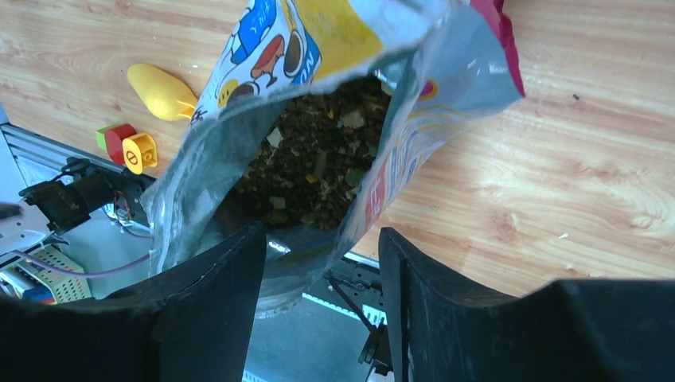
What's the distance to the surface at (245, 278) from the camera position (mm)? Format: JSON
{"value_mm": 113}
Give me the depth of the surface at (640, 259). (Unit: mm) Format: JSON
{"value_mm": 341}
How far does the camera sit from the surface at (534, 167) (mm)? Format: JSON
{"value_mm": 340}
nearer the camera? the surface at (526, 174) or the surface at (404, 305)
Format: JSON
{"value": "surface at (404, 305)"}
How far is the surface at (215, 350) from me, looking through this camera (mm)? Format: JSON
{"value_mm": 86}
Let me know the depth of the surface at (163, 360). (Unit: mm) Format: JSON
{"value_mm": 61}
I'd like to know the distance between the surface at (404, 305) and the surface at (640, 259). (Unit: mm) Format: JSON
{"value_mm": 386}
